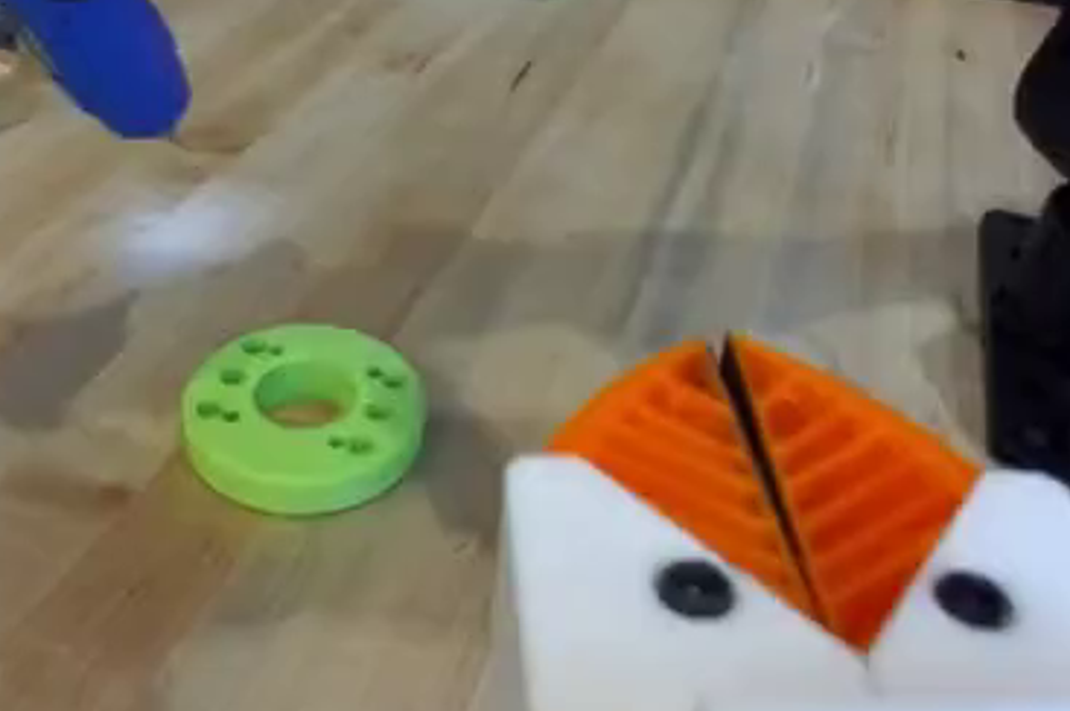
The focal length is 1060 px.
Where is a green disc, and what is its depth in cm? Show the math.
Pixel: (301, 400)
Edge pixels: (185, 419), (424, 419)
Size in the image = 424 - 185 = 239 px
Actual size: about 8.5 cm
Depth = focal length * actual size / size in the image = 1060 * 8.5 / 239 = 37.7 cm
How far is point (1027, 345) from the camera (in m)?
0.460
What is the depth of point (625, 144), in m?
0.608
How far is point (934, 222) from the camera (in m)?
0.563
